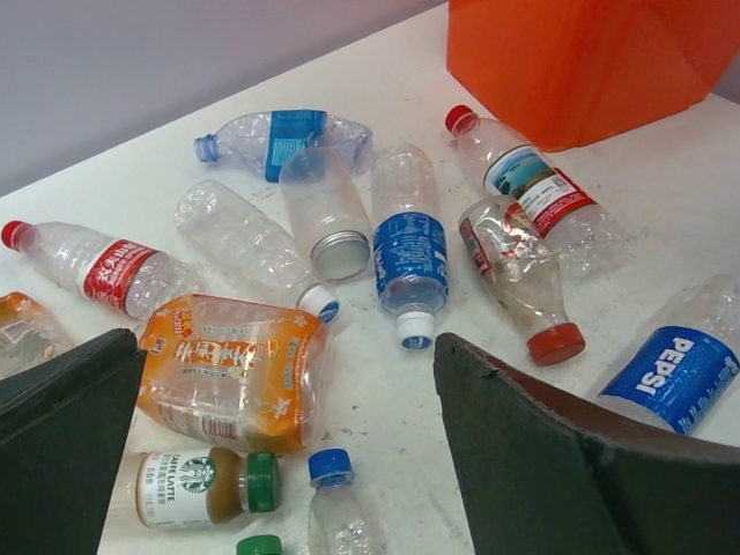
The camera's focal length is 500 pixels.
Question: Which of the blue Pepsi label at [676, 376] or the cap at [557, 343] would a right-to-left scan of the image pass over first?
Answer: The blue Pepsi label

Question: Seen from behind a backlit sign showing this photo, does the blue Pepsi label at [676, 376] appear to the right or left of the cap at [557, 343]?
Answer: Left

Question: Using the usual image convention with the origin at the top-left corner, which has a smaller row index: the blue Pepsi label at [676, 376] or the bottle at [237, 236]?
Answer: The bottle

